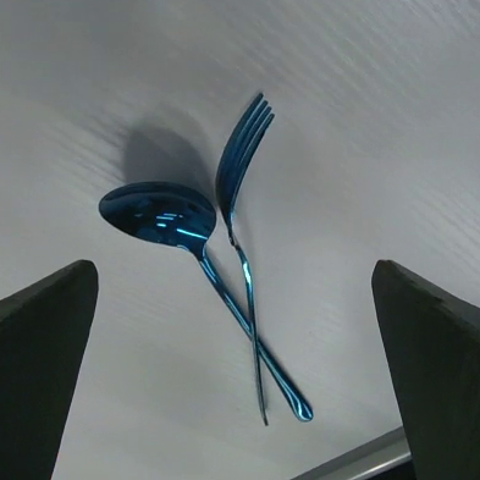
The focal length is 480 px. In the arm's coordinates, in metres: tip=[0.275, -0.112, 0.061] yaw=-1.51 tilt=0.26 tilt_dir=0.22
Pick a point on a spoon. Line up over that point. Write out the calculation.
Spoon: at (165, 213)
Spot straight below the gripper: (239, 184)
Error right in the picture ~ -0.026 m
Error up in the picture ~ -0.002 m
Picture right, in the arm's axes = (cos(yaw), sin(yaw)) = (cos(-1.51), sin(-1.51)) = (0.061, -0.998)
Picture up, in the arm's axes = (-sin(yaw), cos(yaw)) = (0.998, 0.061)
Move = error right * picture right + error up * picture up = -0.026 * (0.061, -0.998) + (-0.002) * (0.998, 0.061) = (-0.004, 0.026) m
Target = tip + move = (0.275, -0.112) + (-0.004, 0.026) = (0.271, -0.086) m
Distance to move = sqrt((-0.004)**2 + 0.026**2) = 0.026 m
Lined up already (within 0.02 m)? 0.026 >= 0.02, so no
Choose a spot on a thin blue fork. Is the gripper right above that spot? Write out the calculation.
Thin blue fork: at (249, 131)
Spot straight below the gripper: (239, 184)
Error right in the picture ~ 0.003 m
Error up in the picture ~ 0.023 m
Picture right, in the arm's axes = (cos(yaw), sin(yaw)) = (cos(-1.51), sin(-1.51)) = (0.061, -0.998)
Picture up, in the arm's axes = (-sin(yaw), cos(yaw)) = (0.998, 0.061)
Move = error right * picture right + error up * picture up = 0.003 * (0.061, -0.998) + 0.023 * (0.998, 0.061) = (0.023, -0.002) m
Target = tip + move = (0.275, -0.112) + (0.023, -0.002) = (0.298, -0.114) m
Distance to move = sqrt(0.023**2 + (-0.002)**2) = 0.023 m
Lined up (within 0.02 m)? 0.023 >= 0.02, so no
